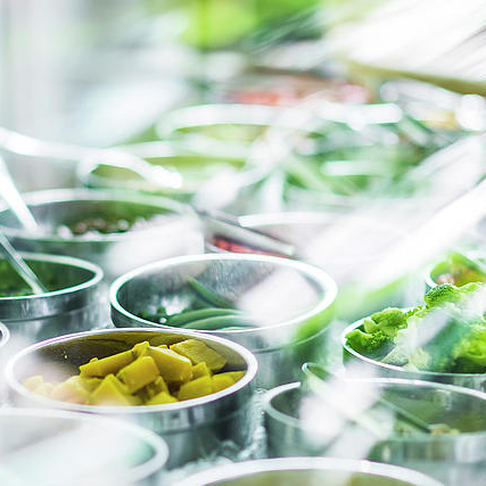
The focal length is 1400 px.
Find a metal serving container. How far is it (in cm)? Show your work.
Pixel: (167, 419)
Opposite edges: (13, 357), (249, 417)
Apparent size = √((249 − 13)² + (417 − 357)²) = 244 px
Physical size ≈ 14.1 cm
Depth = focal length × physical size ÷ apparent size = 1400 × 14.1 ÷ 244 = 80.9 cm
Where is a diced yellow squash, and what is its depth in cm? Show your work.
Pixel: (199, 353)
Opposite edges: (170, 345), (225, 363)
Apparent size = √((225 − 170)² + (363 − 345)²) = 58 px
Physical size ≈ 3.6 cm
Depth = focal length × physical size ÷ apparent size = 1400 × 3.6 ÷ 58 = 86.9 cm
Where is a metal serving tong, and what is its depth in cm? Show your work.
Pixel: (243, 232)
Opposite edges: (190, 206), (297, 255)
Apparent size = √((297 − 190)² + (255 − 206)²) = 118 px
Physical size ≈ 9.4 cm
Depth = focal length × physical size ÷ apparent size = 1400 × 9.4 ÷ 118 = 111.5 cm
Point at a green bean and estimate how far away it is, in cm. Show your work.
Pixel: (196, 314)
Opposite edges: (167, 320), (232, 310)
Apparent size = √((232 − 167)² + (320 − 310)²) = 66 px
Physical size ≈ 4.7 cm
Depth = focal length × physical size ÷ apparent size = 1400 × 4.7 ÷ 66 = 99.7 cm
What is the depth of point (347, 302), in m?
1.01
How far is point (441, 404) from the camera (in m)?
0.84
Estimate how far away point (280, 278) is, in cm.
103.5
